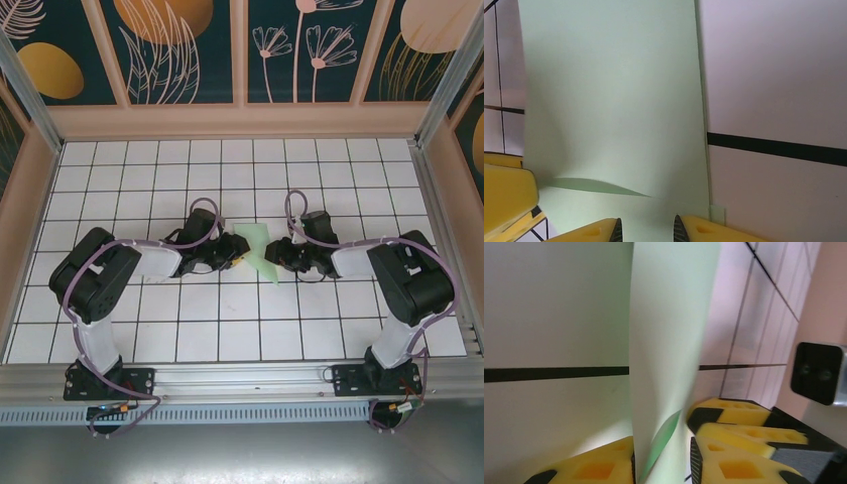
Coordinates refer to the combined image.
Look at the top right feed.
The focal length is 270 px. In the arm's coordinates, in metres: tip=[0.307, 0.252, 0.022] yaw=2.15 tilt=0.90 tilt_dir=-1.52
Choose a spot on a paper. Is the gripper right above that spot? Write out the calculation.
Paper: pixel (610, 88)
Where the gripper would land: (675, 220)
Error right in the picture ≈ -0.038 m
Error up in the picture ≈ 0.053 m
Picture right, in the arm's axes = (cos(yaw), sin(yaw)) = (cos(2.15), sin(2.15)) = (-0.547, 0.837)
Picture up, in the arm's axes = (-sin(yaw), cos(yaw)) = (-0.837, -0.547)
Move = error right * picture right + error up * picture up = -0.038 * (-0.547, 0.837) + 0.053 * (-0.837, -0.547) = (-0.024, -0.061) m
Target = tip + move = (0.307, 0.252) + (-0.024, -0.061) = (0.283, 0.191) m
Length of the move = sqrt((-0.024)^2 + (-0.061)^2) = 0.066 m
Lined up (within 0.02 m)? 0.066 >= 0.02, so no
